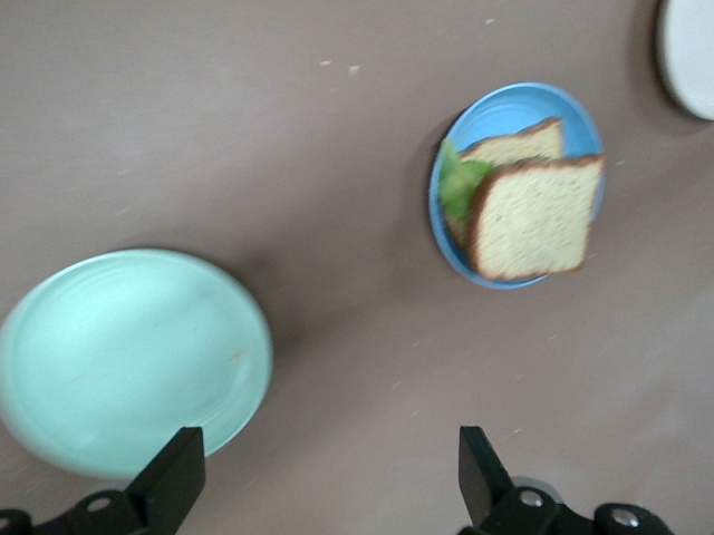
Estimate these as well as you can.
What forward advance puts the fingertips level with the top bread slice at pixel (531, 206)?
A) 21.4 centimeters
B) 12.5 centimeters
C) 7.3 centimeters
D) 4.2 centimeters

A

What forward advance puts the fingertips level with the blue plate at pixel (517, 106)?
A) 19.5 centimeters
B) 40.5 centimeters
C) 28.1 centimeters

C

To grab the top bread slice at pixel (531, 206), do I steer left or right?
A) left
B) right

B

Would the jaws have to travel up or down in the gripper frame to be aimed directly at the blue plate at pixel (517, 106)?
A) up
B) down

A

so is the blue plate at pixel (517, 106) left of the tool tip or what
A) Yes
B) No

B

